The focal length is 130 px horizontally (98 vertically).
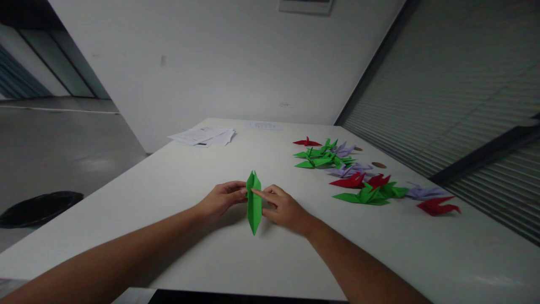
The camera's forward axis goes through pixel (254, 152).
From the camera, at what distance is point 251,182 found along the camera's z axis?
0.357m

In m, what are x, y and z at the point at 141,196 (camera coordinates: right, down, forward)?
(-0.409, 0.210, 0.483)

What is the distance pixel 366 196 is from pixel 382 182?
11.2 cm

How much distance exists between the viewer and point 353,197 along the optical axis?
0.434 metres

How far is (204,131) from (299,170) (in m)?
0.630

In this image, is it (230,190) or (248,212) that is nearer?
(248,212)

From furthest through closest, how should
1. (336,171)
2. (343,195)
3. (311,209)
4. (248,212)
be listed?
(336,171) → (343,195) → (311,209) → (248,212)

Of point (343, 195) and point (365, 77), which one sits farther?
point (365, 77)

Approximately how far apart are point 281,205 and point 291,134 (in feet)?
2.203

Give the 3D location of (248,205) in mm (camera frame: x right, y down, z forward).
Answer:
(-13, 165, 312)

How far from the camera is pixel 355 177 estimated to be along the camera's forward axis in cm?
46.0

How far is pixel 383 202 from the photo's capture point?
42.4 cm

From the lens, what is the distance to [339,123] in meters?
1.158

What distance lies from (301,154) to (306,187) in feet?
0.732

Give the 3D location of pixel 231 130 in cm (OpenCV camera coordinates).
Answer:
(-14.6, -18.2, 84.3)

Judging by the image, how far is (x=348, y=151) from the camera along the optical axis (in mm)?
673

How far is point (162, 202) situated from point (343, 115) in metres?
1.412

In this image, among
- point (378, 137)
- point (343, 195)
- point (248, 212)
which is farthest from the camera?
point (378, 137)

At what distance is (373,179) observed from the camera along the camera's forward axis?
47.3 cm

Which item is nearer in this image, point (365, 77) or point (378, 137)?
point (378, 137)

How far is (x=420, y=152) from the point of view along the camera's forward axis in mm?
628

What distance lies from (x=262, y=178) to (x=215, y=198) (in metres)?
0.241

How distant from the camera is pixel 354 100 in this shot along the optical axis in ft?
3.332
